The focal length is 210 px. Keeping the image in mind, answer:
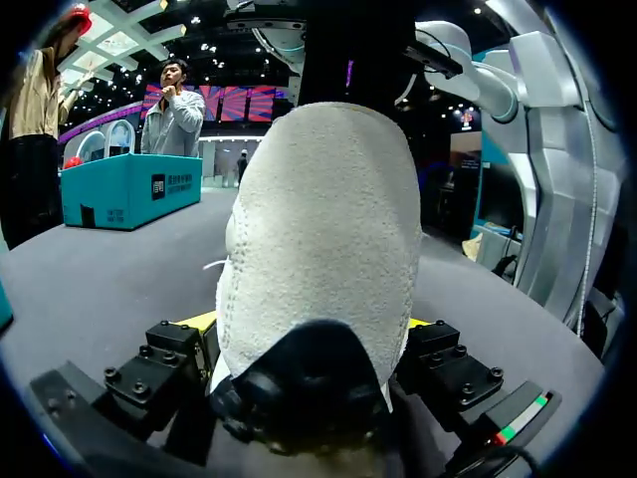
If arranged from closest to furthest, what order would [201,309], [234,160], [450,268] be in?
[201,309], [450,268], [234,160]

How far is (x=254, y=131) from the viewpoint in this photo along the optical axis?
16.419 feet

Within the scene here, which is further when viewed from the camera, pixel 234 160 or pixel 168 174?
pixel 234 160

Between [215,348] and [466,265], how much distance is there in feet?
1.201

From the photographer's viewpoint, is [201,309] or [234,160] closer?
[201,309]

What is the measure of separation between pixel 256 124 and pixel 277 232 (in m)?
5.962

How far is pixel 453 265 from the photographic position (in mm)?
278

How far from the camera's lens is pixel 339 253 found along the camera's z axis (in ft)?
0.182

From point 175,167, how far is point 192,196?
13.9 cm

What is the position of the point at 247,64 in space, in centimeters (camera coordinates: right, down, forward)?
(-168.3, -457.7, 393.5)

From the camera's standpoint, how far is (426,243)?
38.5 centimetres

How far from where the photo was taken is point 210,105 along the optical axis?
4.411 m

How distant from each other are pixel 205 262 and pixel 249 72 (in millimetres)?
6112

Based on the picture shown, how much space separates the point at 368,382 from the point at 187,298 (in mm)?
161

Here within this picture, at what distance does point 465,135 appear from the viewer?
298.8 centimetres

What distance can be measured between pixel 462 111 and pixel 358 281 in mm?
4885

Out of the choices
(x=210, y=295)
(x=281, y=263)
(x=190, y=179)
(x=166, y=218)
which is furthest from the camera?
(x=190, y=179)

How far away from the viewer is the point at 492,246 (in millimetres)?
809

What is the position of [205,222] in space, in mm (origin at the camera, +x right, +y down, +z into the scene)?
(-212, -32, 385)

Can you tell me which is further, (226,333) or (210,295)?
(210,295)

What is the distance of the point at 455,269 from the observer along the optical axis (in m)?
0.265

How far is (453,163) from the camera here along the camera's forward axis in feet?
11.310

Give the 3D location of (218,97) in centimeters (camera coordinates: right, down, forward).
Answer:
(-252.5, -384.1, 437.6)
